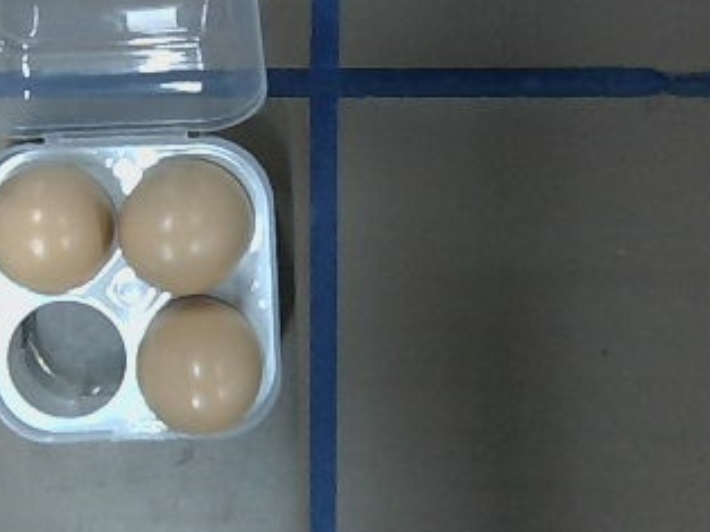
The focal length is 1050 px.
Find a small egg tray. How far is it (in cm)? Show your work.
Position in the image: (32, 399)
Edges: (119, 139), (129, 438)
Apparent size = √((129 − 119)² + (438 − 139)²) = 299 px
True size ≈ 10.1 cm
Depth = focal length × true size / apparent size = 1050 × 10.1 / 299 = 35.5 cm
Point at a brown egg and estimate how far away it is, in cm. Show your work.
Position in the image: (197, 365)
Edges: (198, 297), (198, 433)
Apparent size = 433 − 297 = 136 px
True size ≈ 4.4 cm
Depth = focal length × true size / apparent size = 1050 × 4.4 / 136 = 34.0 cm
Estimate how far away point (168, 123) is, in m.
0.359
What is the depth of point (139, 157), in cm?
34.2
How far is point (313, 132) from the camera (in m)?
0.374
